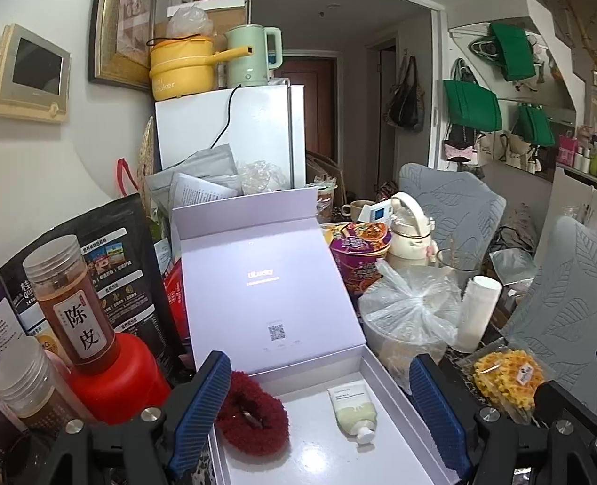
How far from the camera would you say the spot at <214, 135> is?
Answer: Looks like 900 millimetres.
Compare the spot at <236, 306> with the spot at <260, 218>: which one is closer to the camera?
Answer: Should be the spot at <236, 306>.
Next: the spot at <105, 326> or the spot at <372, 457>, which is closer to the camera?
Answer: The spot at <105, 326> is closer.
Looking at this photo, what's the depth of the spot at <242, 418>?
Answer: It's roughly 269 millimetres from the lens.
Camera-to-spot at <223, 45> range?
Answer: Roughly 872 millimetres.
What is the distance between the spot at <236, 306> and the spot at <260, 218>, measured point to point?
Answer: roughly 149 millimetres
